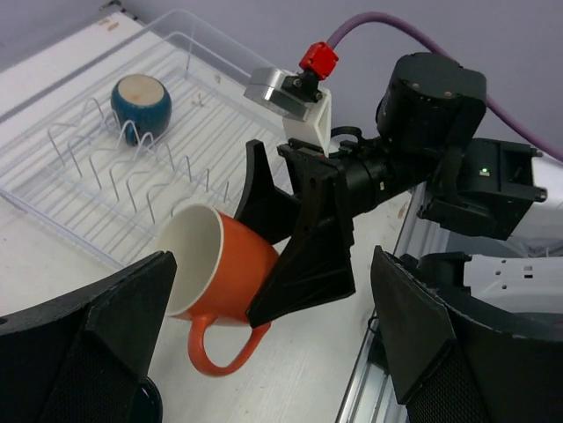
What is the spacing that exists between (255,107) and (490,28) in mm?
401

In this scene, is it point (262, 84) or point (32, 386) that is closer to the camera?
point (32, 386)

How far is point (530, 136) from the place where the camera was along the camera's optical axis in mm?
304

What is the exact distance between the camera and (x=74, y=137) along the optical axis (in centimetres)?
51.7

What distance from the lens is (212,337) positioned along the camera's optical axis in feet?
1.474

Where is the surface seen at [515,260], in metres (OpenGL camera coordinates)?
(0.266, -0.054, -0.395)

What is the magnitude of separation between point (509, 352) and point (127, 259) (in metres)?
0.475

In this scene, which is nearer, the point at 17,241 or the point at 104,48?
the point at 17,241

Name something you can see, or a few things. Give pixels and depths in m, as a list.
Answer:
- orange mug (224, 265): 0.221 m
- rack (89, 203): 0.479 m

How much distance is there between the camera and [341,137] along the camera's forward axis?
712 millimetres

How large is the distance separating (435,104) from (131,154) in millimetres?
459

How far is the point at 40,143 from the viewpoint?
0.497 metres

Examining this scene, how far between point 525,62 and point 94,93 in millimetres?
678

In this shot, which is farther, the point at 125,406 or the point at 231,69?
the point at 231,69

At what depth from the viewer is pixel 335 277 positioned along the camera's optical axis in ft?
0.832

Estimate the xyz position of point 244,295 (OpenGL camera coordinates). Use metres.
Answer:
(-0.030, -0.056, -0.236)

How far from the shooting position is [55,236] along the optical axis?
446 millimetres

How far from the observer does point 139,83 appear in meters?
0.499
